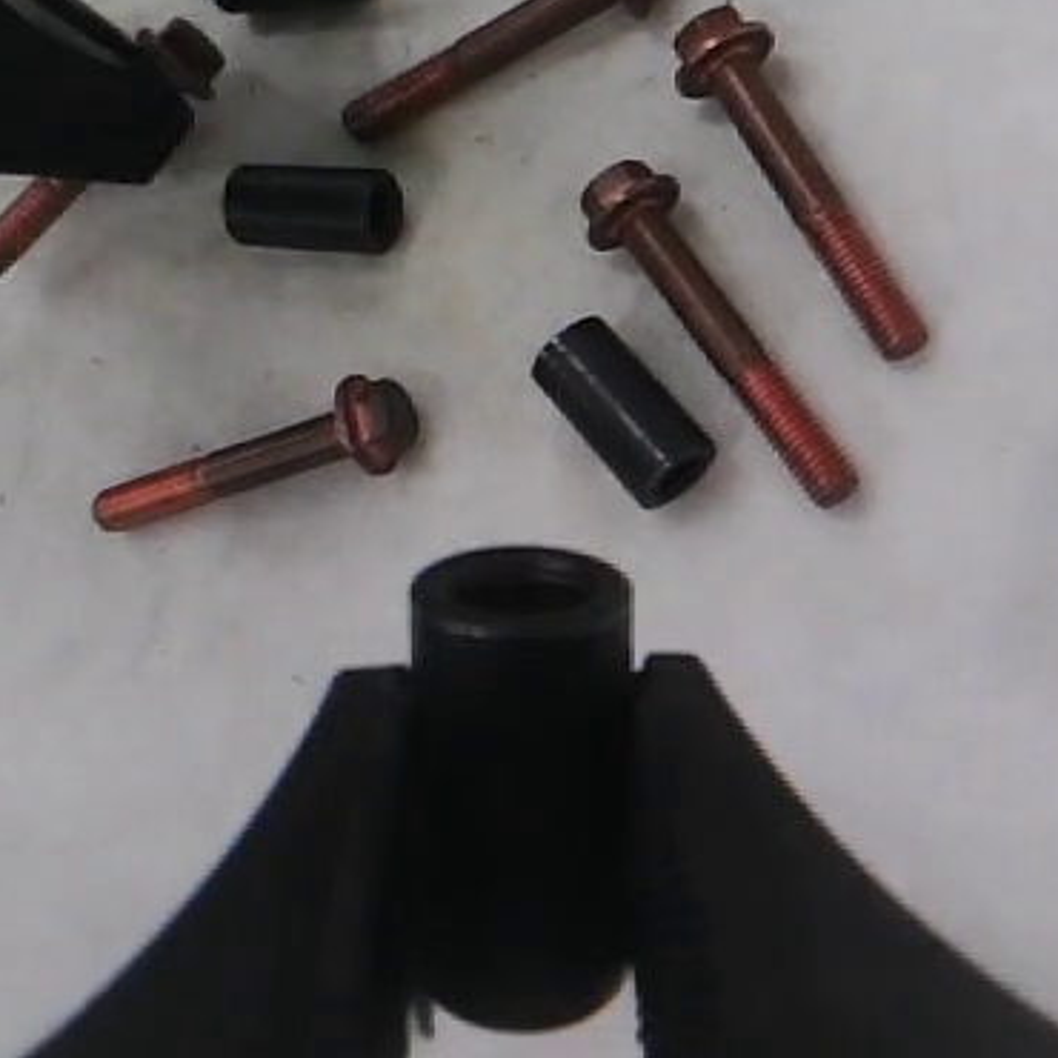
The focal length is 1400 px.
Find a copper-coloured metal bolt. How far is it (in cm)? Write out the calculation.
Position in the image: (627, 204)
Edges: (600, 174), (854, 468)
Size in pixels = √((854 − 600)² + (468 − 174)²) = 389 px
Real size ≈ 7.1 cm
Distance = focal length × real size / size in pixels = 1400 × 7.1 / 389 = 25.6 cm
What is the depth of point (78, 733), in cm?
29.4
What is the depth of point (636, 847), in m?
0.10
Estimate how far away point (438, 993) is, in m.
0.11
